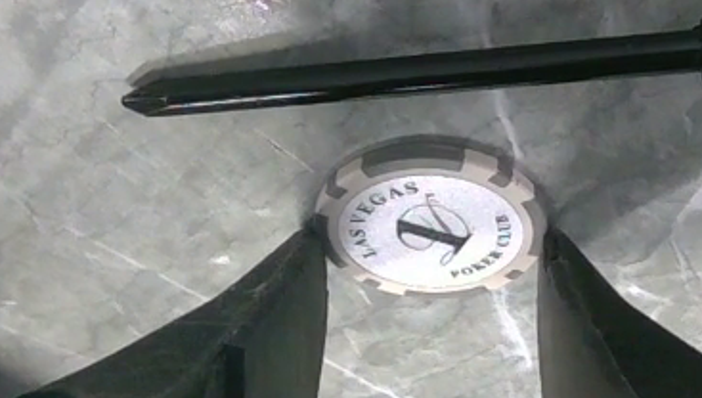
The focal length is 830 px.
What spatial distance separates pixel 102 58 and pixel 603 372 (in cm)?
8.2

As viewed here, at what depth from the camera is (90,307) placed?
17.8 centimetres

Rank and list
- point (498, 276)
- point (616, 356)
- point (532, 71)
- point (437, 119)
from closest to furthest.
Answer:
point (616, 356) → point (532, 71) → point (437, 119) → point (498, 276)

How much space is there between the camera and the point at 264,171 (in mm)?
139

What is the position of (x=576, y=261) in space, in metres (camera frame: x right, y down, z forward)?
(0.033, 0.009, 0.119)

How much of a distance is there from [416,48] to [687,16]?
0.037 metres

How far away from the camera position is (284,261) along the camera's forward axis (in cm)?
12.4

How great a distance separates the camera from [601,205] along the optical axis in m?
0.137

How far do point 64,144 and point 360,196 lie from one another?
4.8cm

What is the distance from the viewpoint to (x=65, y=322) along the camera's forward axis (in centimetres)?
18.4

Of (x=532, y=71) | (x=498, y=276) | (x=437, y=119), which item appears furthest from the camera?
(x=498, y=276)

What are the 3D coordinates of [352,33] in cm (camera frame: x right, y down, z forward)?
(0.0, -2.3, 11.4)

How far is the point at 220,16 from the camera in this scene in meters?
0.115

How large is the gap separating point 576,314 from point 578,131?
0.119 feet

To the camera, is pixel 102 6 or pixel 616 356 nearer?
pixel 616 356

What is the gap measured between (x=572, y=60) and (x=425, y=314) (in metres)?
0.079

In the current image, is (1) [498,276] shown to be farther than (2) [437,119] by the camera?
Yes

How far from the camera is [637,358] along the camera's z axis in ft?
0.277

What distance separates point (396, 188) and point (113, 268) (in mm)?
62

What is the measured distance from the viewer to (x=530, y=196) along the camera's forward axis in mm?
135

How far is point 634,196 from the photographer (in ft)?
0.441

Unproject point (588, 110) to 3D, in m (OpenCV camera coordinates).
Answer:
(0.036, -0.013, 0.120)

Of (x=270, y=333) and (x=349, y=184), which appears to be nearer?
(x=270, y=333)
